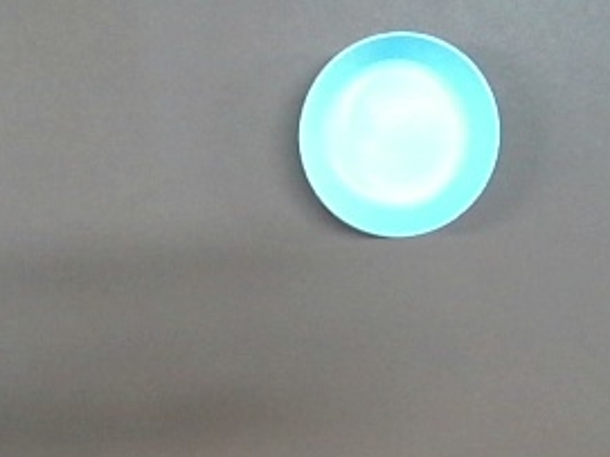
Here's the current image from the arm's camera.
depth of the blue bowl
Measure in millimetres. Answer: 570 mm
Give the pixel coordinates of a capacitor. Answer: Capacitor not found
